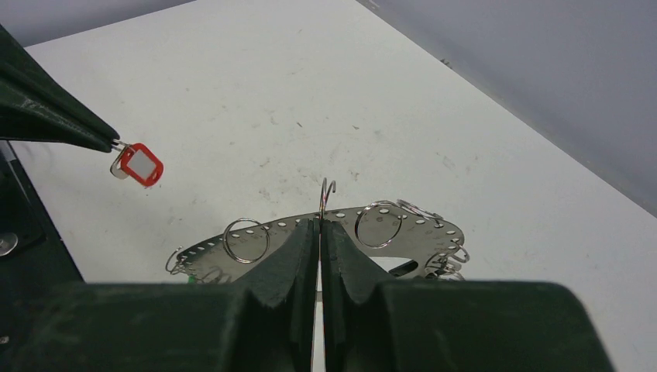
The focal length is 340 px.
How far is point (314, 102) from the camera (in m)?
0.575
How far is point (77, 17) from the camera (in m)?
0.583
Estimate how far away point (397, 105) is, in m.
0.602
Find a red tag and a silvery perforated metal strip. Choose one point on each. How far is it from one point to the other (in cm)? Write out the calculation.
Red tag: pixel (142, 166), depth ≈ 22.5 cm
Silvery perforated metal strip: pixel (428, 242), depth ≈ 17.0 cm
Difference in the image plane ≈ 18.0 cm
Depth difference = 22.5 − 17.0 = 5.5 cm
Total distance = √(difference in the image plane² + depth difference²) = √(18.0² + 5.5²) = 18.8 cm
